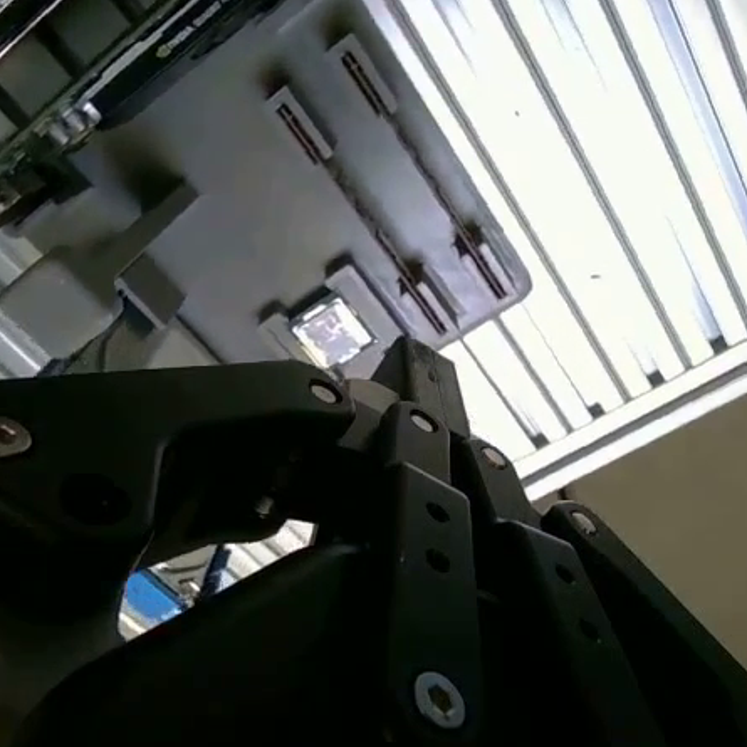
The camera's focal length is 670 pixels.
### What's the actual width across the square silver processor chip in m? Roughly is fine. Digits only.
0.04

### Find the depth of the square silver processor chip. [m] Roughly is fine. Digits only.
0.36

